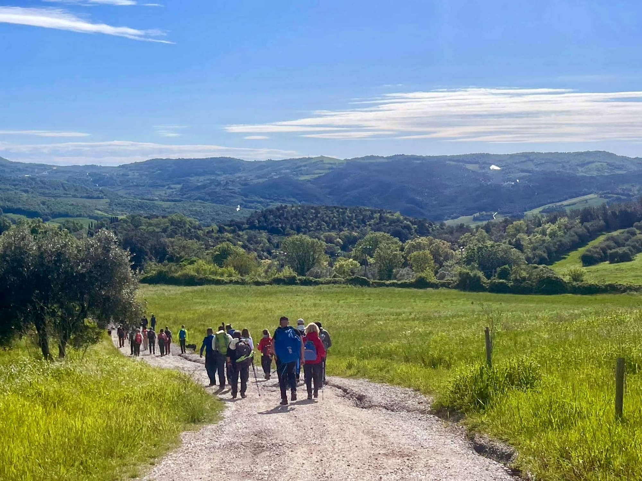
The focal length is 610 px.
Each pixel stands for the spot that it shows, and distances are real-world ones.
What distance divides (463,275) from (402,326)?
43335mm

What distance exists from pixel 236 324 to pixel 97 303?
685 inches

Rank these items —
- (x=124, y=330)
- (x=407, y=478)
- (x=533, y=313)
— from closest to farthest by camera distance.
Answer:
(x=407, y=478) < (x=124, y=330) < (x=533, y=313)

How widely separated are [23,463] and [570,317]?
105 feet

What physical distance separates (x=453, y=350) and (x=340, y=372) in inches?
152

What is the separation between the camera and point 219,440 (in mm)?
10258

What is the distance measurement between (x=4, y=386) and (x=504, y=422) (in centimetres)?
947

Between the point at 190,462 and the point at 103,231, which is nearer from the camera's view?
the point at 190,462

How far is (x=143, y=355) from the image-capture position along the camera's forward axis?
3159cm

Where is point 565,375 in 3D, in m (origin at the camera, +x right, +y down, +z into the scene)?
(5.39, 2.99, 13.40)

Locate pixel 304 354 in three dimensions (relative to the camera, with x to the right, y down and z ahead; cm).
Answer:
(-40, 282, 1501)

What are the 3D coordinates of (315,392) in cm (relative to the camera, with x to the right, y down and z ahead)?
(-13, 374, 1497)

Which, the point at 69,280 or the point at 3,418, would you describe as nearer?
the point at 3,418

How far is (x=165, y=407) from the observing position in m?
11.5

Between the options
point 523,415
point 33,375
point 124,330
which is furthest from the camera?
point 124,330

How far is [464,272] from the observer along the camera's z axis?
7769 centimetres

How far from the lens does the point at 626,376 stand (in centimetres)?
1323

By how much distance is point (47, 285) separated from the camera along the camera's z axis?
22.1 m

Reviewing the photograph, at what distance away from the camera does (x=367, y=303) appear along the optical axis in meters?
61.9

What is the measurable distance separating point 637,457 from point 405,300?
57.1 metres

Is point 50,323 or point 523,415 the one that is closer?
point 523,415

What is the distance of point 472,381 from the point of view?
12.9 m

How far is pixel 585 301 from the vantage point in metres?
59.2
